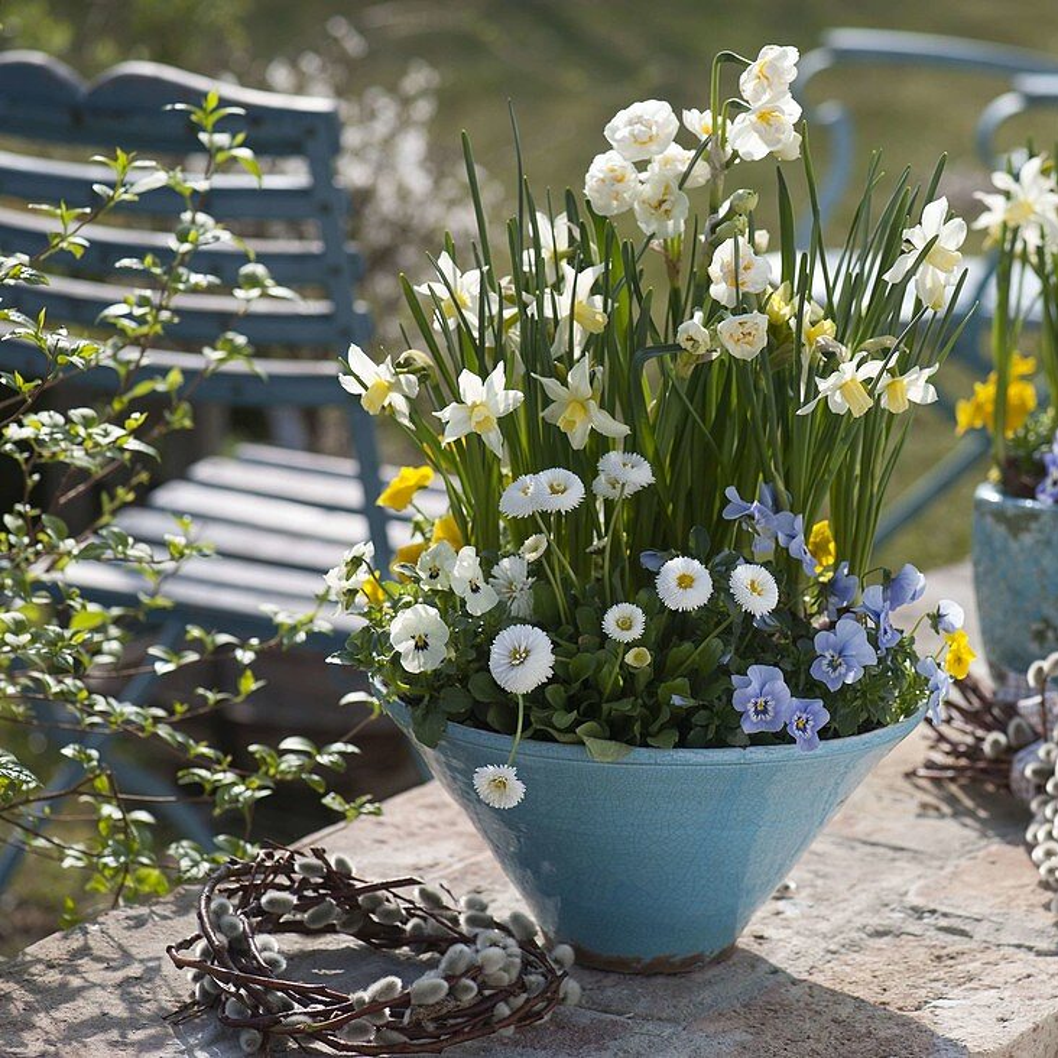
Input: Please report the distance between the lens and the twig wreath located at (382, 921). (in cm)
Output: ~154.6 cm
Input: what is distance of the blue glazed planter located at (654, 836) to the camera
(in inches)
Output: ~57.4 in
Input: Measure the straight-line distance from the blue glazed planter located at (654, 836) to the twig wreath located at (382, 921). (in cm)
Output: ~18.3 cm
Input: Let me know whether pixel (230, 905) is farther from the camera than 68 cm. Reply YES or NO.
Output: YES
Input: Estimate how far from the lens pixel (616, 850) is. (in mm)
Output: ~1465 mm
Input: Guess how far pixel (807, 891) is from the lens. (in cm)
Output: ~169.2 cm
